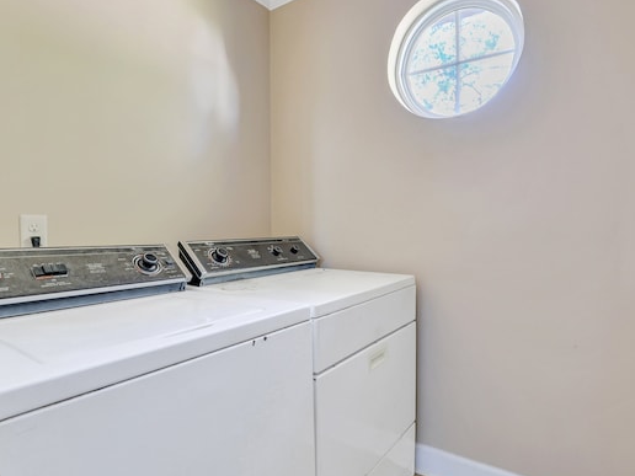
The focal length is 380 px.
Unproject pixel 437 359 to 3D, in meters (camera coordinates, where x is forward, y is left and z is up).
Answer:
(1.65, -0.52, -0.53)

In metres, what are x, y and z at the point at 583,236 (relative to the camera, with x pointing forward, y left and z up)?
(1.33, -0.93, 0.00)

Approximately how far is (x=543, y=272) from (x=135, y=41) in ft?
5.95

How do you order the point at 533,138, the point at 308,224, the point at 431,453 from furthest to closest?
1. the point at 308,224
2. the point at 431,453
3. the point at 533,138

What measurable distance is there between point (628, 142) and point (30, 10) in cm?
201

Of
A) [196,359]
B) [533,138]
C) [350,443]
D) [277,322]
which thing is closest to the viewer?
[196,359]

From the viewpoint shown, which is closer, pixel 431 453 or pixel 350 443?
pixel 350 443

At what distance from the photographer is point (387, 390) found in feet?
4.63

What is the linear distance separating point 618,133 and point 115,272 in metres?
1.69

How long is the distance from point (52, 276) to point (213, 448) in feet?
2.21

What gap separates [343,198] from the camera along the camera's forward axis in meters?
1.90

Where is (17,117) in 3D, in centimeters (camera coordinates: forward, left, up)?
(121, 96, 38)

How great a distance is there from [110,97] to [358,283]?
117 cm

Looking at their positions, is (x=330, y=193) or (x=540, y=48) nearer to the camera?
(x=540, y=48)

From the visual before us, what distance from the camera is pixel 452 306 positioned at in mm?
1612

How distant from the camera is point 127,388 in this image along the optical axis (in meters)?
0.61

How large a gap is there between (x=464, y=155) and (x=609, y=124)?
1.55 feet

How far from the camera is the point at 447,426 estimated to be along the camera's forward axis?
163cm

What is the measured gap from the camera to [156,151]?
5.24 ft

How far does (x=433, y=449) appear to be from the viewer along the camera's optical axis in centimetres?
166

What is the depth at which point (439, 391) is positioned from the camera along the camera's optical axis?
165 cm

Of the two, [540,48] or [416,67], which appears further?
[416,67]

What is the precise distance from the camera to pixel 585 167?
1.33 metres
